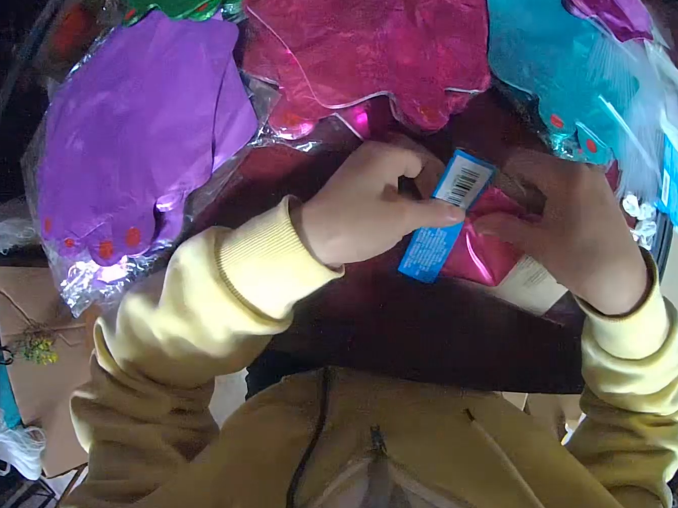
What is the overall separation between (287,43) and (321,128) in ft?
0.270

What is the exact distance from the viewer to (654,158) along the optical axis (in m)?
0.222

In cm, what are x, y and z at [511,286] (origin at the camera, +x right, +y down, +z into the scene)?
(14.1, 2.8, 22.7)

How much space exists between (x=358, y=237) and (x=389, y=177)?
0.044 meters

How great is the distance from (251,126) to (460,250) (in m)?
0.191

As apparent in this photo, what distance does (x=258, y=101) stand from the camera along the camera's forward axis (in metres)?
0.227

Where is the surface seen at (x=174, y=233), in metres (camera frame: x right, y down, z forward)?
(-0.141, -0.016, 0.236)

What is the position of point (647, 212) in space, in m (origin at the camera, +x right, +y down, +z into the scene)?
(0.388, -0.052, 0.243)

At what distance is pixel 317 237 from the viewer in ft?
0.537

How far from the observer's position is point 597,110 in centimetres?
21.8

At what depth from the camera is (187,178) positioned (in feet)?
0.743

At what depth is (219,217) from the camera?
0.808ft

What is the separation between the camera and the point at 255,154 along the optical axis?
240 millimetres

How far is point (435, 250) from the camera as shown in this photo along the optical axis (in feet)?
0.723

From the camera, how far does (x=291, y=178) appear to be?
24.9 cm
